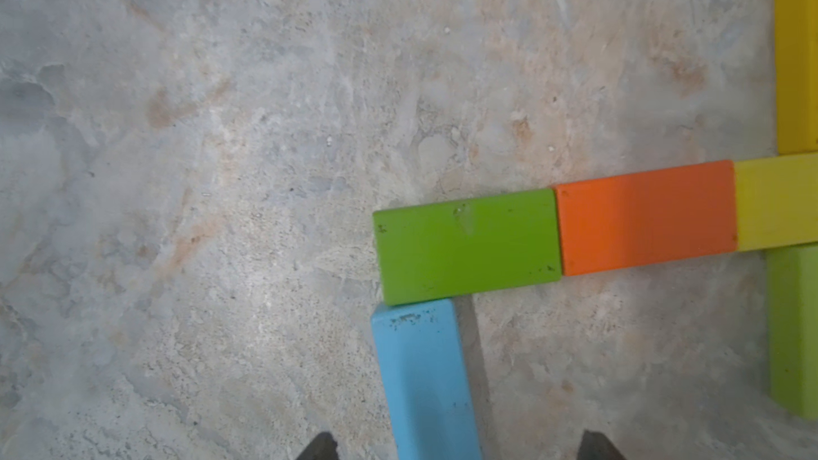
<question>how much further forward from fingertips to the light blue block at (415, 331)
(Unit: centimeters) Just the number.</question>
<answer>4.0</answer>
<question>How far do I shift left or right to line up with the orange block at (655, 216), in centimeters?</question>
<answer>6.7 to the right</answer>
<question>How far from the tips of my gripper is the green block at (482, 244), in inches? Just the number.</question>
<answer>2.2</answer>
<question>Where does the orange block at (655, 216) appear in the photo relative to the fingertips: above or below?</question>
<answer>Above</answer>
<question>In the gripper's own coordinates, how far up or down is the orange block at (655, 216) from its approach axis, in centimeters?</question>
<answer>3.4 up</answer>
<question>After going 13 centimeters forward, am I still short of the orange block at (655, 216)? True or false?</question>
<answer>False</answer>
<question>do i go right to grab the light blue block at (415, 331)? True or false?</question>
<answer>False</answer>
